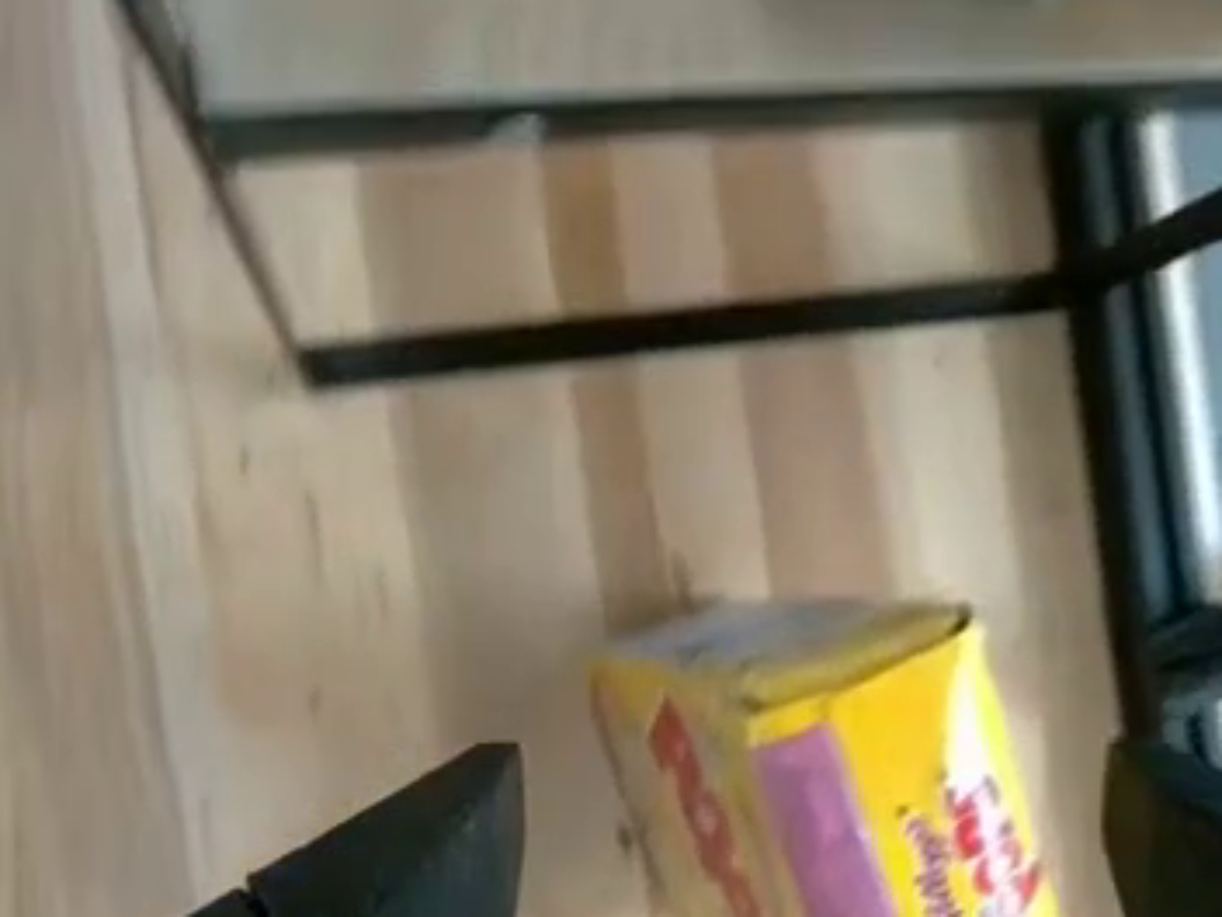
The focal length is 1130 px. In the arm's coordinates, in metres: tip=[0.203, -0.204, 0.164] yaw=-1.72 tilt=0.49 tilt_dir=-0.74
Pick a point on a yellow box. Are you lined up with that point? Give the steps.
Yellow box: at (803, 724)
Where the gripper would land: (562, 693)
Offset right in the image ≈ 0.016 m
Offset up in the image ≈ 0.001 m
Image right, in the arm's axes = (cos(yaw), sin(yaw)) = (cos(-1.72), sin(-1.72)) = (-0.149, -0.989)
Image up, in the arm's axes = (-sin(yaw), cos(yaw)) = (0.989, -0.149)
Move = offset right * image right + offset up * image up = 0.016 * (-0.149, -0.989) + 0.001 * (0.989, -0.149) = (-0.001, -0.016) m
Goal = tip + move = (0.203, -0.204) + (-0.001, -0.016) = (0.202, -0.220) m
Length of the move = sqrt((-0.001)^2 + (-0.016)^2) = 0.016 m
Lined up (within 0.02 m)? 0.016 < 0.02, so yes
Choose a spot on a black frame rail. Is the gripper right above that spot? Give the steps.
Black frame rail: at (1119, 241)
Where the gripper would land: (562, 693)
Offset right in the image ≈ 0.147 m
Offset up in the image ≈ 0.122 m
Image right, in the arm's axes = (cos(yaw), sin(yaw)) = (cos(-1.72), sin(-1.72)) = (-0.149, -0.989)
Image up, in the arm's axes = (-sin(yaw), cos(yaw)) = (0.989, -0.149)
Move = offset right * image right + offset up * image up = 0.147 * (-0.149, -0.989) + 0.122 * (0.989, -0.149) = (0.099, -0.164) m
Goal = tip + move = (0.203, -0.204) + (0.099, -0.164) = (0.302, -0.368) m
Length of the move = sqrt(0.099^2 + (-0.164)^2) = 0.192 m
Lined up (within 0.02 m)? 0.192 >= 0.02, so no
